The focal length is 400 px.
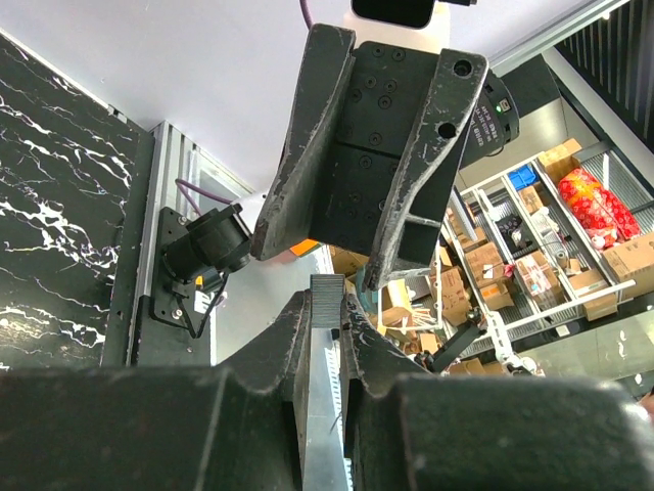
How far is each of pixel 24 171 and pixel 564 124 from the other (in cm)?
441.3

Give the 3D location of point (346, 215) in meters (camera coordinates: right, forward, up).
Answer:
(0.009, 0.202, 0.017)

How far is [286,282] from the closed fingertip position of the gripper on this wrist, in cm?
75.3

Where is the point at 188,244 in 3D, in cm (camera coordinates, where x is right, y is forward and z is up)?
(-19.9, 56.7, 0.6)

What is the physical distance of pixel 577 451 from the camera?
29 mm

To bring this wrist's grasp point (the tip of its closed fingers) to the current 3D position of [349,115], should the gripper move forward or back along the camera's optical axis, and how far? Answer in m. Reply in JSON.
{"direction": "forward", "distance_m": 0.044}

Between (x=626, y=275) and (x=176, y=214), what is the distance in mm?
3702

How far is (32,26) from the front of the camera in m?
0.56

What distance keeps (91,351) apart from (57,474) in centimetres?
49.3

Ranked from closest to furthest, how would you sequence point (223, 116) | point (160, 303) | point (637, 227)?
point (160, 303) → point (223, 116) → point (637, 227)

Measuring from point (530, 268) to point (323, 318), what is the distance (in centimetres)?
386.4

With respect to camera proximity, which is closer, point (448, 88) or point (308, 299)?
point (308, 299)

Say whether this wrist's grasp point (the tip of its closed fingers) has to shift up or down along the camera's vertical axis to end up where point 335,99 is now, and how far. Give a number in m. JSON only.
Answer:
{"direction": "up", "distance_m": 0.085}

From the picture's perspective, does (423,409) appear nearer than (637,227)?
Yes

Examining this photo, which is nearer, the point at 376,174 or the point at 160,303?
the point at 376,174

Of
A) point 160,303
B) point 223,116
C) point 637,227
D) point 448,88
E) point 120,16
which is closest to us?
point 448,88

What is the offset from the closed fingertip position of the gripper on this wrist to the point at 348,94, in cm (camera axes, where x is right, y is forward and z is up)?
(1.2, 4.3, 9.4)

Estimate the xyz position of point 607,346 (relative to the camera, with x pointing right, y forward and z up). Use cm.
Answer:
(241.5, 341.0, -83.9)

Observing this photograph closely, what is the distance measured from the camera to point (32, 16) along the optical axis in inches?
22.20

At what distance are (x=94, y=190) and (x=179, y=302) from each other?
192 mm

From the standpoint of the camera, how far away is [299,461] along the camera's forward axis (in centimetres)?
9.5

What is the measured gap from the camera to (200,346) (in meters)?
0.58

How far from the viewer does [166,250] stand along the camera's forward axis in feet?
1.94

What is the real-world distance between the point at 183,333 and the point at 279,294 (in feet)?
0.99

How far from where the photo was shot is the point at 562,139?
3.80 metres

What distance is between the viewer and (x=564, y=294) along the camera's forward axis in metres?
3.44

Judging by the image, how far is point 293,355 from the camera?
87 millimetres
